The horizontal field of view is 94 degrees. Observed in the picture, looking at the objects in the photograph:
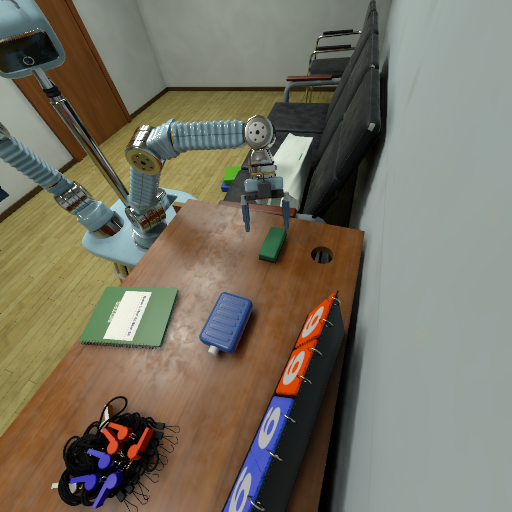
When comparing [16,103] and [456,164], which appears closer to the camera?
[456,164]

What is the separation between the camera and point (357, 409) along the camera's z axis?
0.39m

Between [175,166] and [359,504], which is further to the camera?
[175,166]

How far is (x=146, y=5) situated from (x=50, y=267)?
3476 millimetres

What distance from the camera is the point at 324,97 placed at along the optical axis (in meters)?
2.99

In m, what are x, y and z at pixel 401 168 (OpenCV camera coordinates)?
(0.264, -0.159, 0.433)

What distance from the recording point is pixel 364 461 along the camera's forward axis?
0.30 meters

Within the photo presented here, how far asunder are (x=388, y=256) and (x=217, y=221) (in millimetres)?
530

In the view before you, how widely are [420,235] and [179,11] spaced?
417.8cm

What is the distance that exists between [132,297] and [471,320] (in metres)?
0.67

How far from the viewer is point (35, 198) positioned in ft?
7.79

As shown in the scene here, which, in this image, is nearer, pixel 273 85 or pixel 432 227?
pixel 432 227

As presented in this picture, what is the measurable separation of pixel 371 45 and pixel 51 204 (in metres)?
2.80

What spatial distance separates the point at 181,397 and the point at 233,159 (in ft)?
7.47

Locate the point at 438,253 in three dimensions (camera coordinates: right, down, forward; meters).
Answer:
(0.166, -0.002, 0.217)

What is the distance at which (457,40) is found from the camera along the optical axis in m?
0.28

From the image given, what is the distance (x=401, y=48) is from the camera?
80.3 cm

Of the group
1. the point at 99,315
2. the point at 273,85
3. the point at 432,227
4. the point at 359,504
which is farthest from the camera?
the point at 273,85

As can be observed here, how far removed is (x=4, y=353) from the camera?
141.4 cm

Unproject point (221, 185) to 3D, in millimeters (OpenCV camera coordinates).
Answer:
(-297, -608, 2055)

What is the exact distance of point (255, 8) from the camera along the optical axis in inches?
106.25

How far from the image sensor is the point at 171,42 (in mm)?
3245

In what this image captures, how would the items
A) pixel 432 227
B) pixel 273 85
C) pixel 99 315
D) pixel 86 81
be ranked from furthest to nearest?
pixel 273 85, pixel 86 81, pixel 99 315, pixel 432 227
